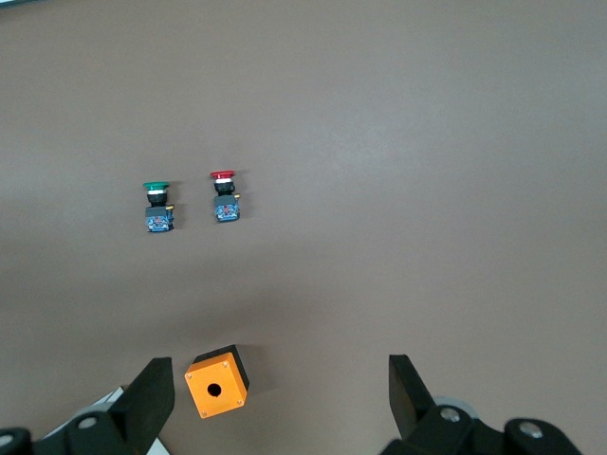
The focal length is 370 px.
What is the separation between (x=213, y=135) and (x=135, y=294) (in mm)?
295

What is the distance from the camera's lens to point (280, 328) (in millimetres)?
621

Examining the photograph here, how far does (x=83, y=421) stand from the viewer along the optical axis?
0.103 metres

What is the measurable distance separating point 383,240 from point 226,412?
1.327 feet

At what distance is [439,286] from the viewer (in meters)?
0.615

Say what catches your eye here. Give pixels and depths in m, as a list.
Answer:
- orange box [216,383]: 0.562 m

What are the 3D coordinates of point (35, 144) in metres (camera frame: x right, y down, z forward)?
(-0.434, -0.136, 0.584)

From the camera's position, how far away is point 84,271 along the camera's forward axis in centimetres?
60.6

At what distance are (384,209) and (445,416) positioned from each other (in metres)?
0.512

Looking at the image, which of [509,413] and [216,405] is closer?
[216,405]

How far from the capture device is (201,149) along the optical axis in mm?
588

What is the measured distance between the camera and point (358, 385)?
24.93 inches

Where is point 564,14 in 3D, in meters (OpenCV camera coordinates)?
(0.404, -0.335, 0.568)

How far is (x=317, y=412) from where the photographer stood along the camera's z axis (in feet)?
2.093

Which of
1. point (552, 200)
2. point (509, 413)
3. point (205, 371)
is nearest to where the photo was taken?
point (205, 371)

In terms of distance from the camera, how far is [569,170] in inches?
23.42

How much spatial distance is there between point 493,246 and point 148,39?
2.128 feet

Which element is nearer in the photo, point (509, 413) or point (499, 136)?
point (499, 136)
